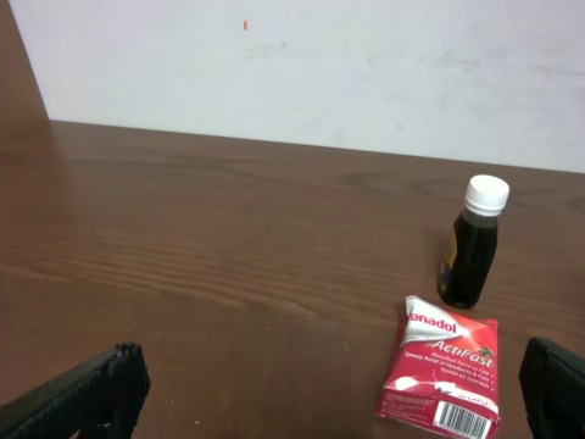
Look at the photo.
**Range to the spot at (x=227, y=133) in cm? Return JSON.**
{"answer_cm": 64.4}

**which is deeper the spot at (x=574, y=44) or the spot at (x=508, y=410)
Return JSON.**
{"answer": "spot at (x=574, y=44)"}

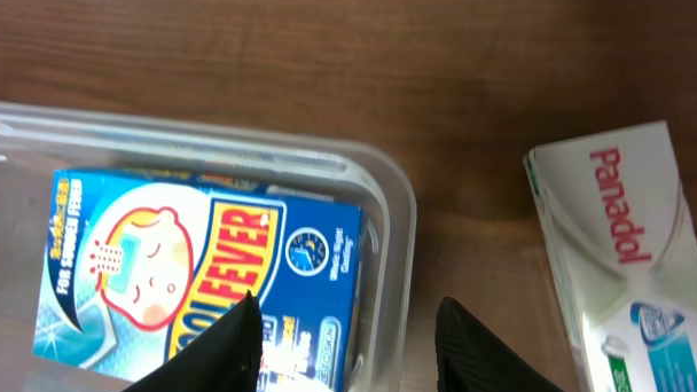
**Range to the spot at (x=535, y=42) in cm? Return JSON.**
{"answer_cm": 18.8}

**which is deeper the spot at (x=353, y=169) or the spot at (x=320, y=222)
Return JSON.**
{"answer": "spot at (x=353, y=169)"}

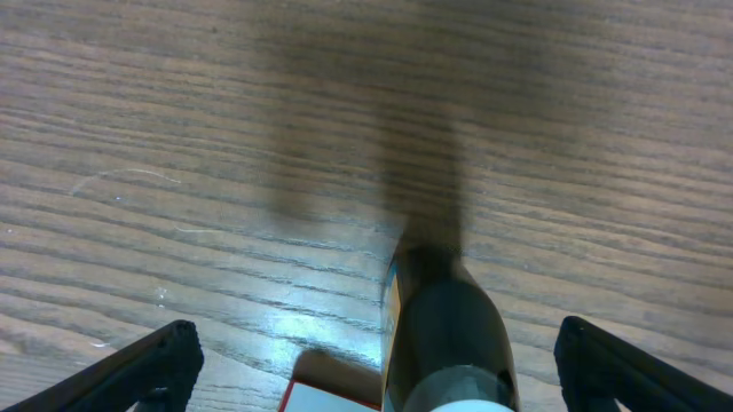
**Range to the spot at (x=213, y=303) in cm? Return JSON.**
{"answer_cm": 16.7}

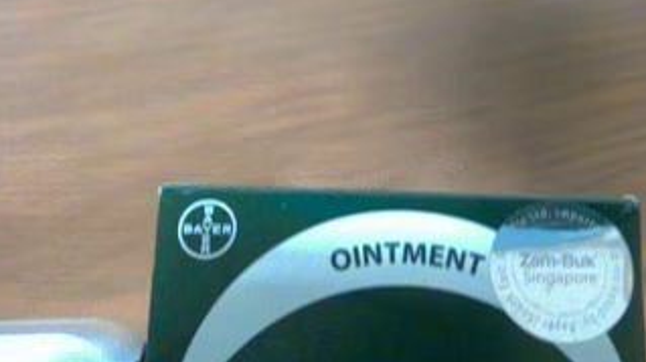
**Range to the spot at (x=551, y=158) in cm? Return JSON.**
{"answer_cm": 27.2}

